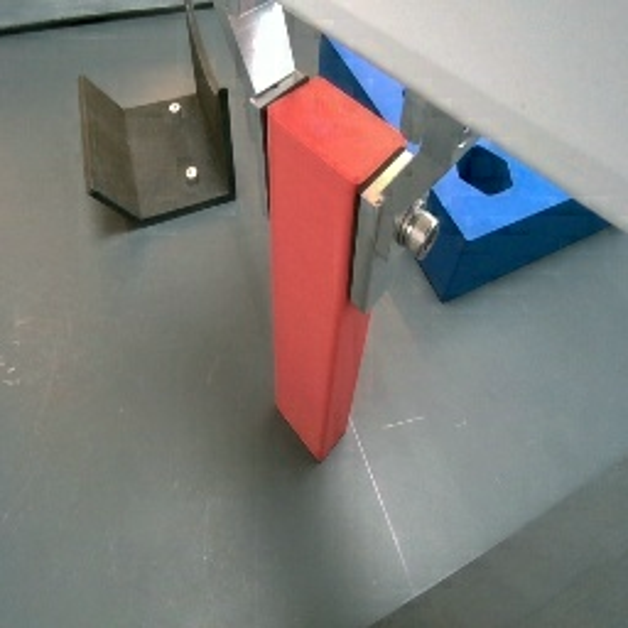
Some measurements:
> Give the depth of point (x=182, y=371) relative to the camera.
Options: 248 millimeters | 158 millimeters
248 millimeters
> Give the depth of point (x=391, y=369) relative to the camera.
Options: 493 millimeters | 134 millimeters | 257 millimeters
257 millimeters
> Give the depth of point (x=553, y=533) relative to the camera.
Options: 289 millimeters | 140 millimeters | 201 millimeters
201 millimeters
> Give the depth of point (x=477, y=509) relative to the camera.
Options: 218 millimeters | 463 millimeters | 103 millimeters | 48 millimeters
218 millimeters
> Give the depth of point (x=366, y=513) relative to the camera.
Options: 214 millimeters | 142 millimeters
214 millimeters
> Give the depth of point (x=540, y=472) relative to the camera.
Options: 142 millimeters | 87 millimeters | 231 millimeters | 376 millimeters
231 millimeters
